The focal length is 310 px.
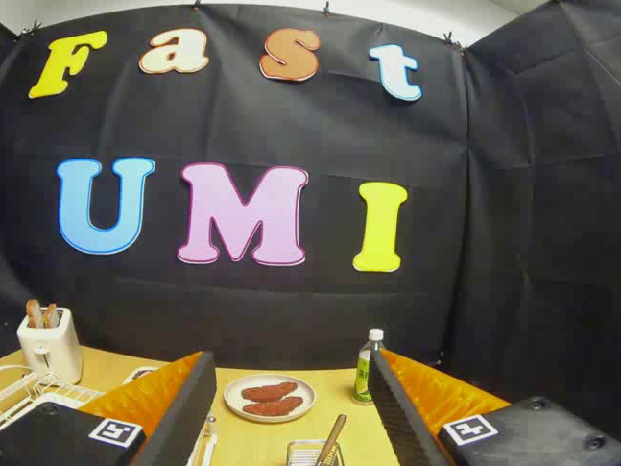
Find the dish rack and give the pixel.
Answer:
(7, 399)

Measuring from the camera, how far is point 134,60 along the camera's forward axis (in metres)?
0.75

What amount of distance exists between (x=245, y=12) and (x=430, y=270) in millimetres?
1201

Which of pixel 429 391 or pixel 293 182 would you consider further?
pixel 293 182

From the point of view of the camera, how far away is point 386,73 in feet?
3.06

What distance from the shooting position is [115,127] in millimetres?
750

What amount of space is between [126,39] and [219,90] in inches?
18.08

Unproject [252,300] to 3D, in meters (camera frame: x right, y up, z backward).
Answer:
(-0.157, -0.213, -0.839)

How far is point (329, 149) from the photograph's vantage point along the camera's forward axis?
2.935 feet

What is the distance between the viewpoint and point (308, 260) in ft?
2.89

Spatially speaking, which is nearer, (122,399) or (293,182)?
(122,399)

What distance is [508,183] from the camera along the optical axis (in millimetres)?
854

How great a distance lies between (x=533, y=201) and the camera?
763 millimetres

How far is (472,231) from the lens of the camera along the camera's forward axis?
3.230 ft

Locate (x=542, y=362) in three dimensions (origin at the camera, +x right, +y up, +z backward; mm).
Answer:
(663, -422, -630)

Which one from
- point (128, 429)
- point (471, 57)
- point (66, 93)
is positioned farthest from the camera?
point (471, 57)

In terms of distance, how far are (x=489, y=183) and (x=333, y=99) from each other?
605mm

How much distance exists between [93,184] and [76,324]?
491 millimetres
